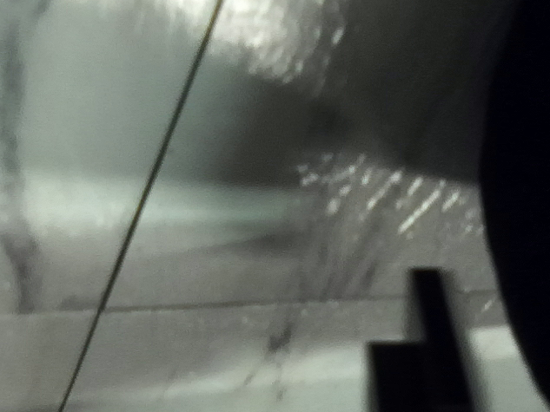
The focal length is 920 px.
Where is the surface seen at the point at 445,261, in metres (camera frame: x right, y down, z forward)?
(0.037, 0.012, 0.196)

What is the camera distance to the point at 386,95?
6.15 inches

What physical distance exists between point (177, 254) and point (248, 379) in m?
0.044

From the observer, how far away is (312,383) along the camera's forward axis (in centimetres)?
20.2

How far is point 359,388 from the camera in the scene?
212 mm

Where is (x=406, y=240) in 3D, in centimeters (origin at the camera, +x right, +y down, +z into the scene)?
(2.7, 0.7, 18.5)

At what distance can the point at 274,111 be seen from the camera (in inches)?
5.76

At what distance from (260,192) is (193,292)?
0.023 metres

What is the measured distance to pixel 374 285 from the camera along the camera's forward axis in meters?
0.189

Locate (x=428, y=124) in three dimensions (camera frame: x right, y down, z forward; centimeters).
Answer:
(2.8, -1.5, 16.6)

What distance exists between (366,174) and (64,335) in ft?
0.195

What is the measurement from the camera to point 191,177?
0.147 metres

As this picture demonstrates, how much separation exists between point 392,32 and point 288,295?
5.6 centimetres

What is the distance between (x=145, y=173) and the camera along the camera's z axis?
0.464 feet

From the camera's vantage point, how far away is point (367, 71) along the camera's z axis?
151mm

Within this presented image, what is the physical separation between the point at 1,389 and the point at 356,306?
0.073m

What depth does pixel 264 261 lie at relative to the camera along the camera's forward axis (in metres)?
0.168

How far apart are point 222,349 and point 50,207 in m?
0.055
